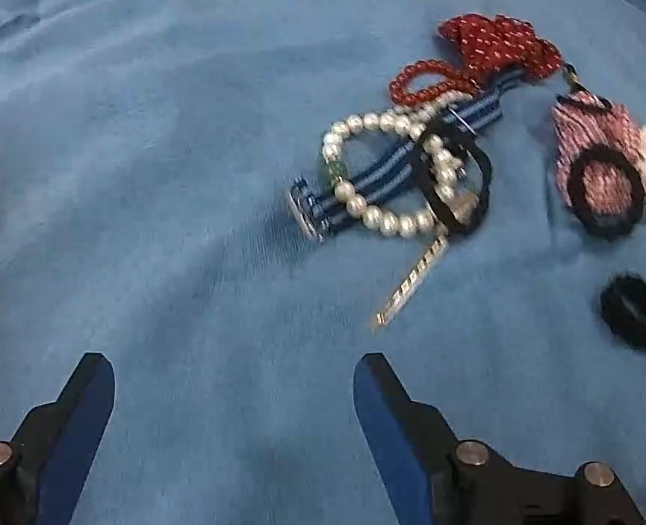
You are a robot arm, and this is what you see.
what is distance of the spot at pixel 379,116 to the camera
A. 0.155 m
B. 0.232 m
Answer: B
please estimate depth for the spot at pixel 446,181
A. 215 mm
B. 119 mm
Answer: A
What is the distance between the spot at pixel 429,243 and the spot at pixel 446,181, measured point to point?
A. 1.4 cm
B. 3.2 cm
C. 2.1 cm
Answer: B
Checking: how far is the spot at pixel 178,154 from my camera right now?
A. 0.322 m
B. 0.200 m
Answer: B
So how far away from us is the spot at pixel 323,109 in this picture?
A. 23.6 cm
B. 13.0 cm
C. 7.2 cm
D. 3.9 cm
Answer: A
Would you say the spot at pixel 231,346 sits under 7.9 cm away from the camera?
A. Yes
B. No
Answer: B
